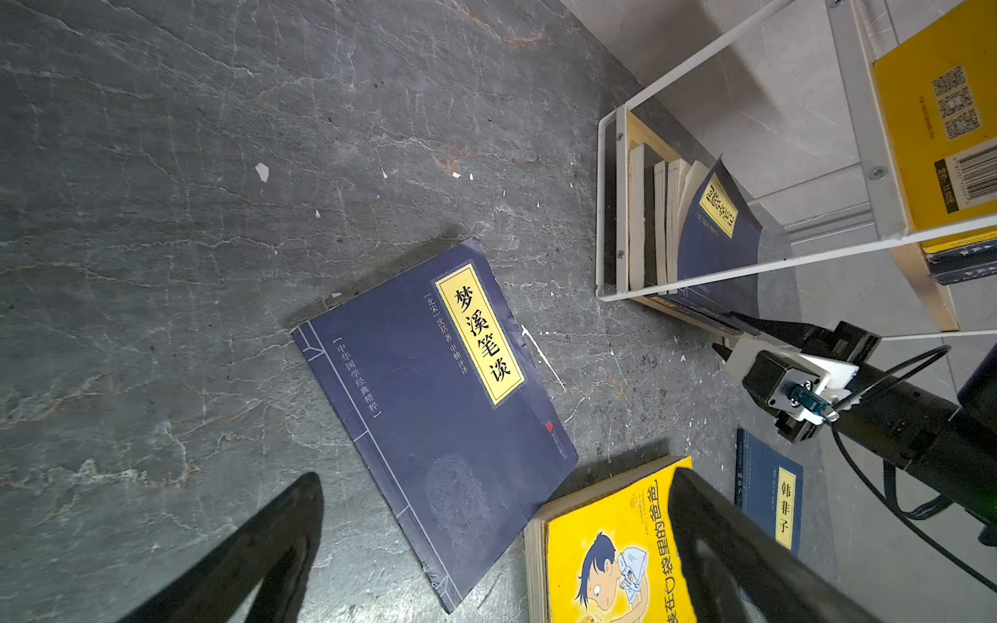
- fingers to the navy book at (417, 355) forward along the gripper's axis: 12.5 centimeters
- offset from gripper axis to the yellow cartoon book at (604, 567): right by 8.7 centimeters, then down by 21.9 centimeters
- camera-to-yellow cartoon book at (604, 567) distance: 27.8 centimeters
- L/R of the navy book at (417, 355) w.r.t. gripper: left
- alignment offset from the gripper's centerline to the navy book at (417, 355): left by 5.0 centimeters, then down by 4.6 centimeters
